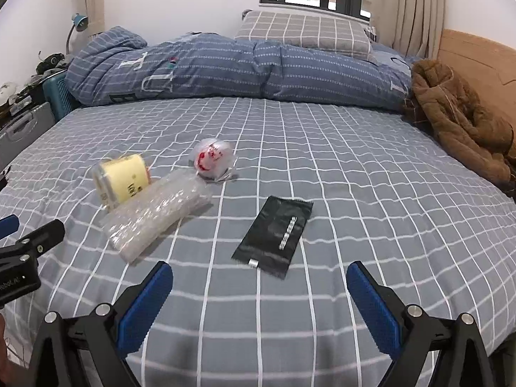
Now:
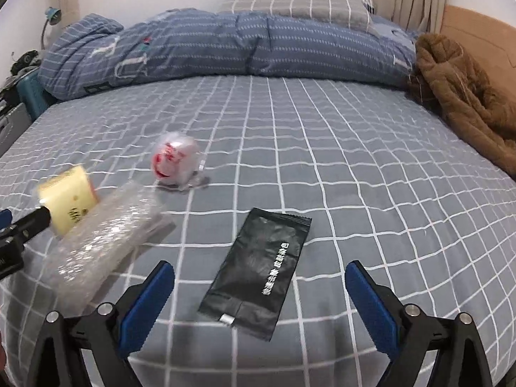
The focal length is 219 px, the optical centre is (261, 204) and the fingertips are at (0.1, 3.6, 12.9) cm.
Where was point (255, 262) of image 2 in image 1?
[273, 228]
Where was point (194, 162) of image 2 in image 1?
[228, 161]
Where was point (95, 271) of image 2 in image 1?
[148, 231]
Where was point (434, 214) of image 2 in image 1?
[413, 208]
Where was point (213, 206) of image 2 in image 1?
[241, 193]
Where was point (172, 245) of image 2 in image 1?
[210, 217]
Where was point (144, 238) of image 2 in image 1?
[188, 211]
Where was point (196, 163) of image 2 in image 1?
[229, 163]
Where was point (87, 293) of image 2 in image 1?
[138, 248]
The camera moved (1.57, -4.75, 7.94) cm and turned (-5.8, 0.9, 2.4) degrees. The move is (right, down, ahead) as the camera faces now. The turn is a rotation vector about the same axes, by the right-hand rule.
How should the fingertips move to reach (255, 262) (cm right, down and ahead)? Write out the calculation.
Same point in image 1: (273, 228)
Lens distortion: small
Corrected for the turn = (273, 228) rotated by (5.8, -0.9, -2.4) degrees = (270, 205)
Disparity in y = 205 - 262 = -57 px
Pixels from centre = 205 - 204 = 1 px
Depth = (focal length * move down - pixels from centre * move ahead) / disparity = (219 * (-4.75) - 1 * 7.94) / (-57) = (-1040.25 - 7.94) / (-57) = -1048.19 / (-57) = 18.4 cm
Right of the camera = (x - centre x) * depth / focal length = (255 - 261) * 18.4 / 219 = -0.5 cm
Down from the camera = (y - centre y) * depth / focal length = (262 - 204) * 18.4 / 219 = 4.9 cm
From the fingertips = (right, down, depth) - fingertips = (-0.5, 4.9, 18.4) - (0.1, 3.6, 12.9) = (-0.6, 1.3, 5.5) cm
If I closed now, would that point be between the fingertips? no
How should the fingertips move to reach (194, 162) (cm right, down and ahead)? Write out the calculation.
Same point in image 1: (228, 161)
Lens distortion: too large to triangulate
Estimated depth: about 22.2 cm
Right of the camera: about -7.1 cm
Down from the camera: about -4.5 cm
From the fingertips = (right, down, depth) - fingertips = (-7.1, -4.5, 22.2) - (0.1, 3.6, 12.9) = (-7.2, -8.1, 9.3) cm
If I closed now, would that point be between the fingertips? no
